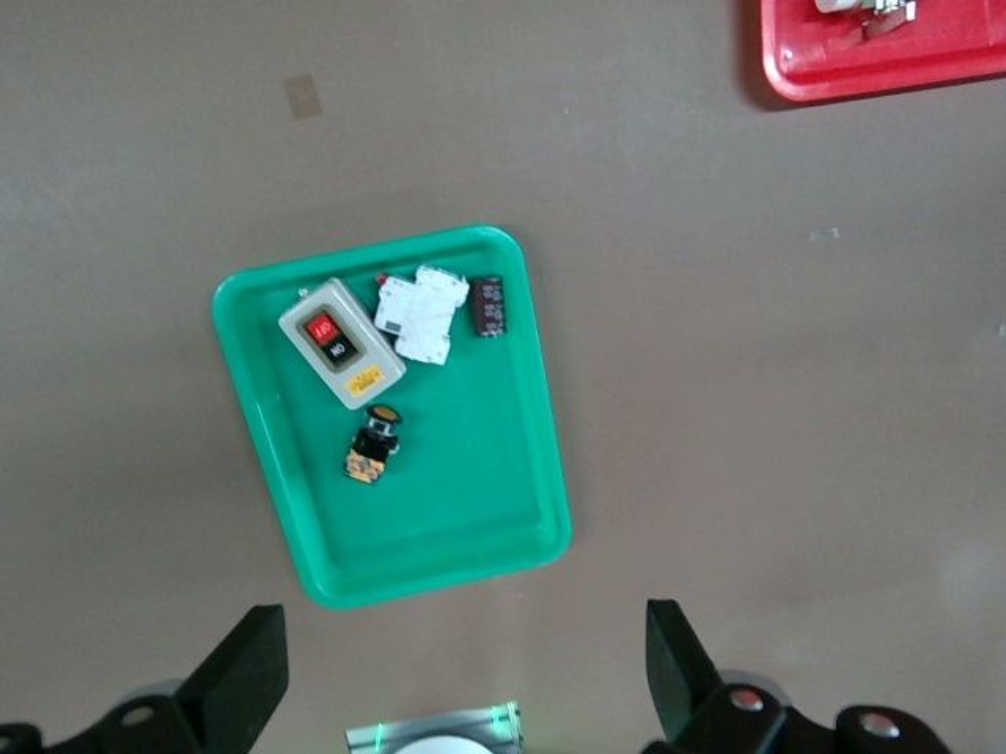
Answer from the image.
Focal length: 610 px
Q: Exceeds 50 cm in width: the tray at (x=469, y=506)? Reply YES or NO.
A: NO
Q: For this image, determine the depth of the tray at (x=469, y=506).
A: The camera is 60.8 cm from the tray at (x=469, y=506).
